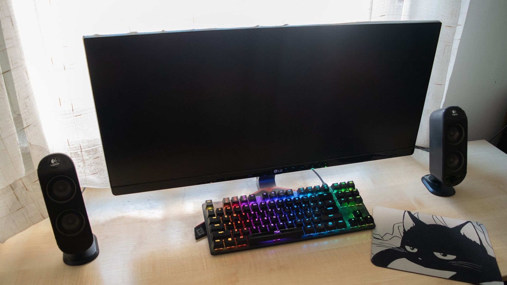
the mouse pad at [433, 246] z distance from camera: 99.2 centimetres
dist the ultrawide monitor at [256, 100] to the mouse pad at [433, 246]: 49.2 centimetres
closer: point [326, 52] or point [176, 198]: point [326, 52]
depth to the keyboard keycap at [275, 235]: 99.6 centimetres
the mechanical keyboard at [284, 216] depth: 103.5 centimetres
